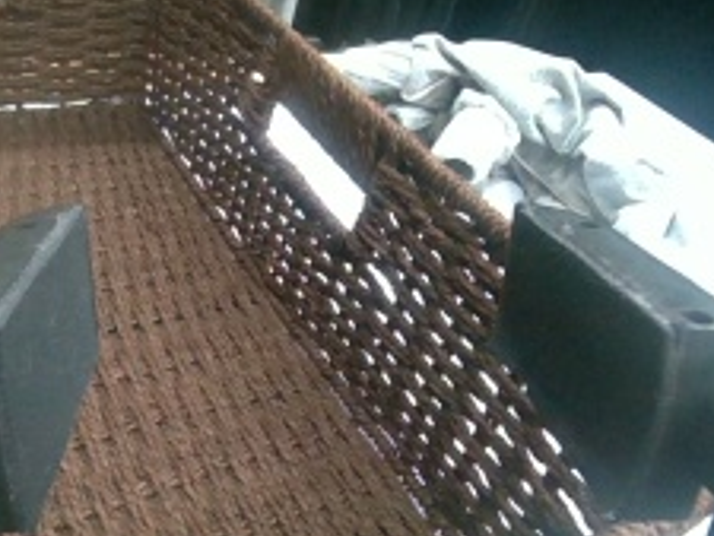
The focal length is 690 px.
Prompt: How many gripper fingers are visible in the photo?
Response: Two gripper fingers

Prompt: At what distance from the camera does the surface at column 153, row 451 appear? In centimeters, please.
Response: 24.7 centimeters

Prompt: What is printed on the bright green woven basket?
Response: The basket is brown, with no visible print.

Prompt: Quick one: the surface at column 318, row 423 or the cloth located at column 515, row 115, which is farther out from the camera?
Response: the cloth located at column 515, row 115

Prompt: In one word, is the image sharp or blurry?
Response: Blurry

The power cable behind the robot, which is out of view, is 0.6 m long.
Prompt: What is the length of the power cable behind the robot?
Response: The power cable behind the robot is 0.6 m long.

